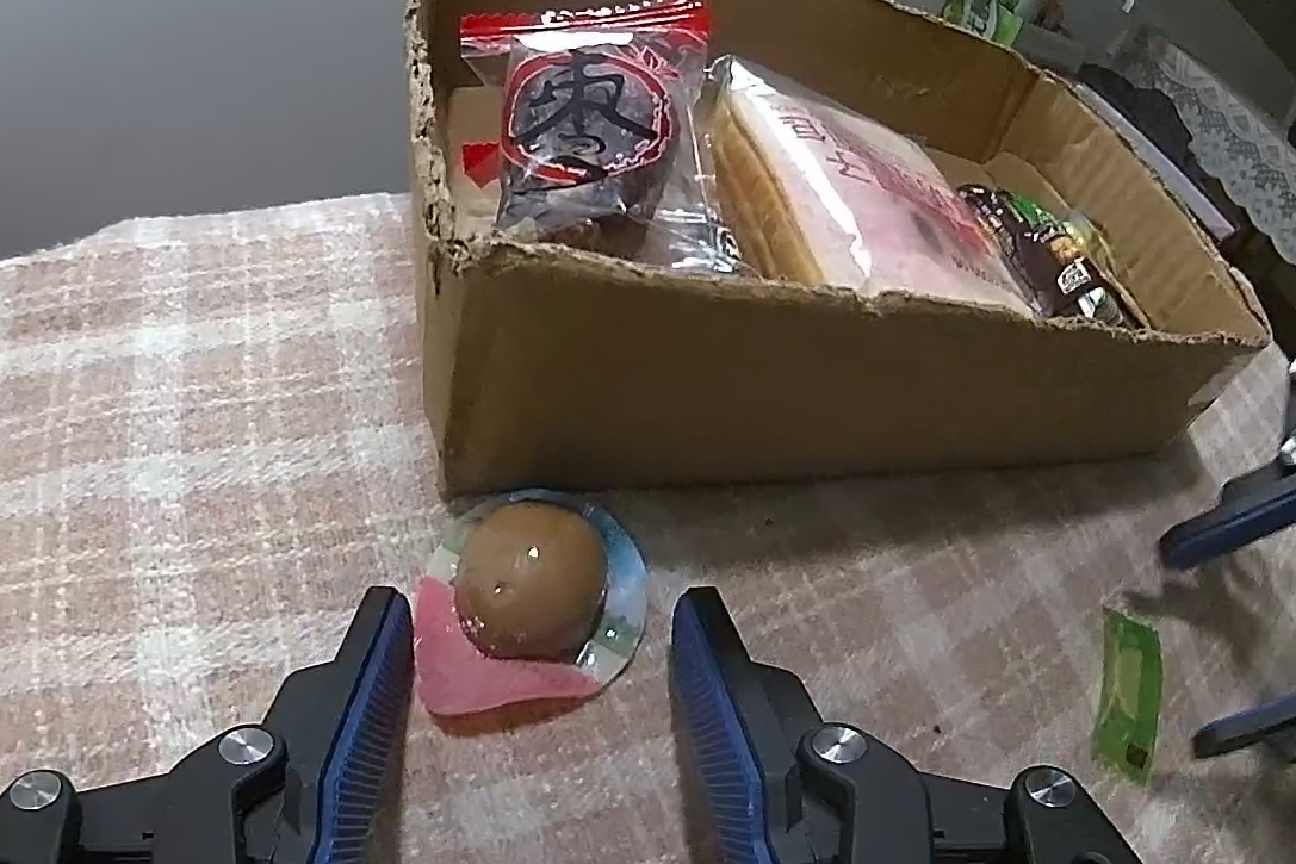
Suppose the photo fades out column by column, beginning on the right. Is the plaid cloth at pixel (50,509) gone before the middle of the picture? Format: JSON Answer: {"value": "no"}
Which direction, right or left, is a sideways-moving arm going if it passes over the brown braised egg at pixel (527,590) before the green packet at pixel (1129,681)? Format: JSON Answer: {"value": "right"}
Would it be a mistake to describe the green packet at pixel (1129,681) as being to the right of the brown braised egg at pixel (527,590) in this photo? Format: JSON Answer: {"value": "no"}
In an upside-down mirrored copy of this picture, flipped only top to bottom, which half holds the part of the plaid cloth at pixel (50,509): left or right? Format: JSON Answer: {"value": "left"}
